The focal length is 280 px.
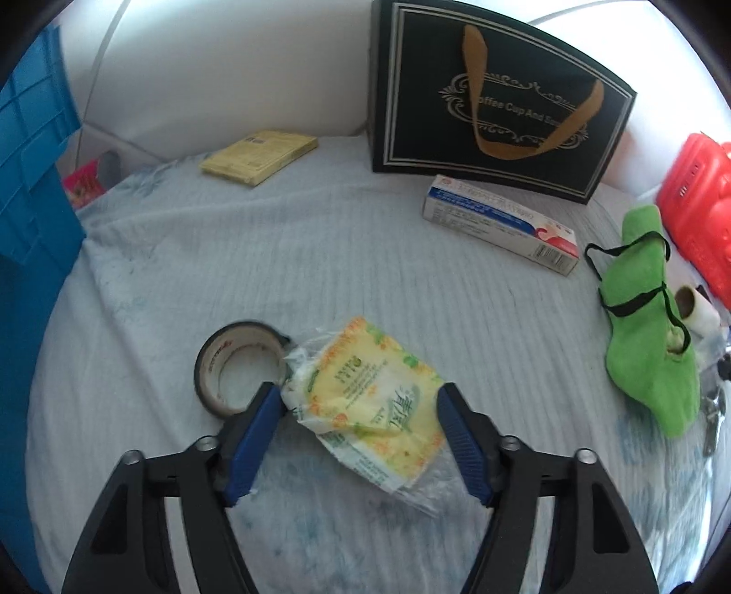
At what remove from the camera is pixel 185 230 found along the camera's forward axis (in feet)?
0.667

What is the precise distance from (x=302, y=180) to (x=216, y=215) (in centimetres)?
8.6

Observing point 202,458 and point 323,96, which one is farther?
point 323,96

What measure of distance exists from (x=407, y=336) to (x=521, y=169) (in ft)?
0.712

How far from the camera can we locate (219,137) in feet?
0.971

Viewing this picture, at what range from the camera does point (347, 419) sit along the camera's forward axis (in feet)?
0.361

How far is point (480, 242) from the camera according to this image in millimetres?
198

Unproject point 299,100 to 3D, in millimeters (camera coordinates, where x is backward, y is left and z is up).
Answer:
(-270, 75, 262)

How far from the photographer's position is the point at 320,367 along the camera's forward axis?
0.389 ft

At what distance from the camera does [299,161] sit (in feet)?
0.849

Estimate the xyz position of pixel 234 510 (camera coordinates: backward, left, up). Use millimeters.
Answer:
(-103, 62, -97)

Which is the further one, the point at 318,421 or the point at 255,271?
the point at 255,271

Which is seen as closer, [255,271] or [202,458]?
[202,458]

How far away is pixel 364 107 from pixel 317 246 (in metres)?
0.231

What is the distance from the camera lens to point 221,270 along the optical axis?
180 mm

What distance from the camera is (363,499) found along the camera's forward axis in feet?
0.363

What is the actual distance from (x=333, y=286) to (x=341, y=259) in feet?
0.074
